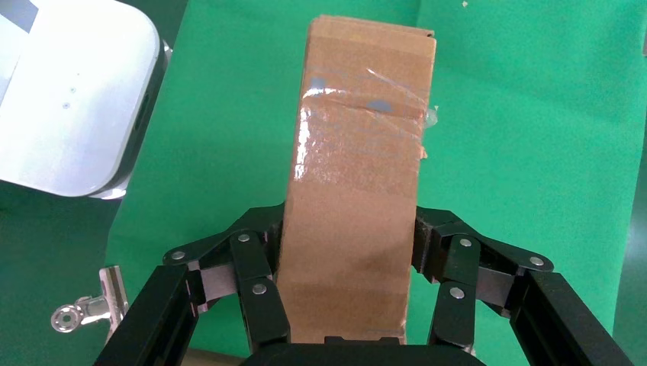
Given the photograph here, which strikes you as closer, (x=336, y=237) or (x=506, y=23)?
(x=336, y=237)

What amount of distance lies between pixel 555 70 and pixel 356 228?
433mm

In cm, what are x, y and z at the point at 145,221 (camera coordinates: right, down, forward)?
(-18.9, 3.6, 34.7)

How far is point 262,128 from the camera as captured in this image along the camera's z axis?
0.375 meters

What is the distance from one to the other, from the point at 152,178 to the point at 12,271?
8.22 inches

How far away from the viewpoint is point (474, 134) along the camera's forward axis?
0.399m

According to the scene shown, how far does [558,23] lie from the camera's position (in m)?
0.422

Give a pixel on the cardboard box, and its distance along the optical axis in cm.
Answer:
(358, 168), 12.6 cm

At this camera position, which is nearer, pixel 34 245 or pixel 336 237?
pixel 336 237

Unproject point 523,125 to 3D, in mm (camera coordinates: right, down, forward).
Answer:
(242, -75, 405)

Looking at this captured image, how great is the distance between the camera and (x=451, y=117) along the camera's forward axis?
0.399m

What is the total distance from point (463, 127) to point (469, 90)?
48mm

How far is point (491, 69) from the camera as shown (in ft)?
1.337

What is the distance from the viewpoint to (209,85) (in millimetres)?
367

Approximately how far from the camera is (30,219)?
0.389m

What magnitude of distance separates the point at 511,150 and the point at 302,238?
368 mm

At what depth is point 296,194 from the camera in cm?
12.4
